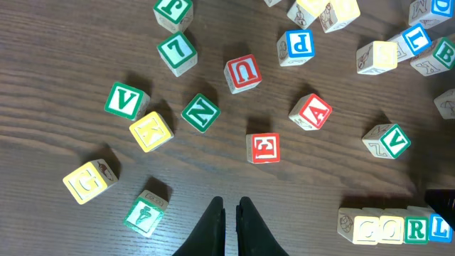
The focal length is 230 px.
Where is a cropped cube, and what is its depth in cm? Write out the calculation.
Position in the image: (143, 219)
Edge pixels: (133, 205), (159, 221)
Span in pixels = sqrt((159 - 133)^2 + (221 - 205)^2) = 31 px
Actual span: about 2.9 cm
Distance = focal length * actual span / span in pixels = 230 * 2.9 / 31 = 21.5 cm
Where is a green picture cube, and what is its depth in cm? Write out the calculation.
Position in the image: (201, 112)
Edge pixels: (189, 103), (212, 123)
Span in pixels = sqrt((212 - 189)^2 + (123 - 103)^2) = 30 px
Actual span: about 3.0 cm
Distance = focal length * actual span / span in pixels = 230 * 3.0 / 30 = 23.0 cm
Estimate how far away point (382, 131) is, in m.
0.265
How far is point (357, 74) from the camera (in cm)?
28.7
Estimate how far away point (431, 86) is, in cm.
30.0
